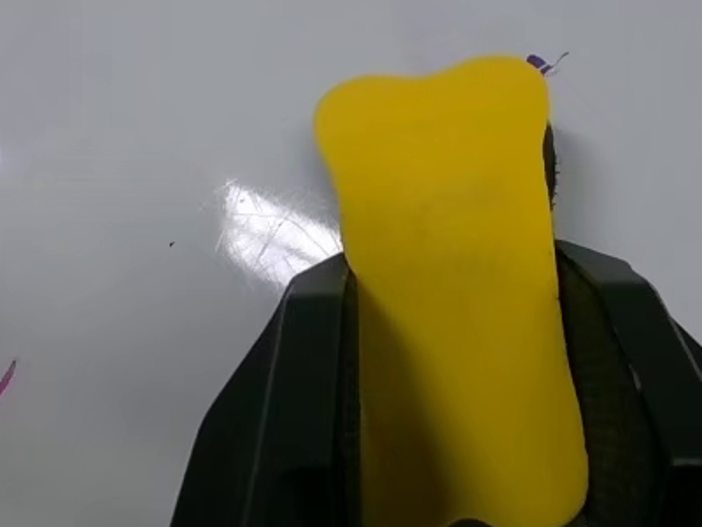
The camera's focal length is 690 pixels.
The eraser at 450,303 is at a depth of 0.09 m.
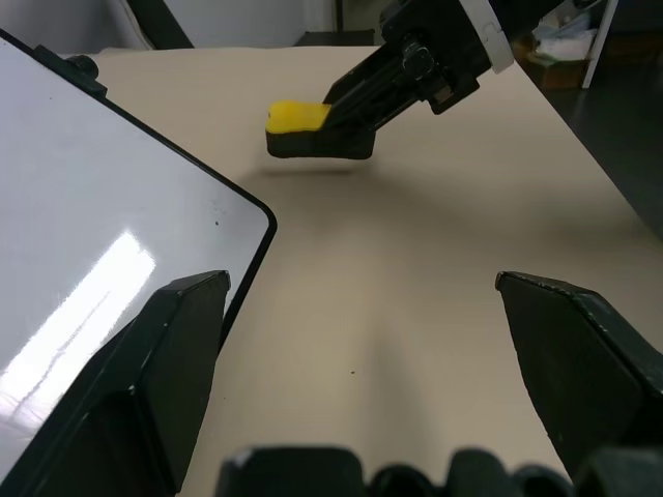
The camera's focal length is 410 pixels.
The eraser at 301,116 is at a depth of 0.25 m.
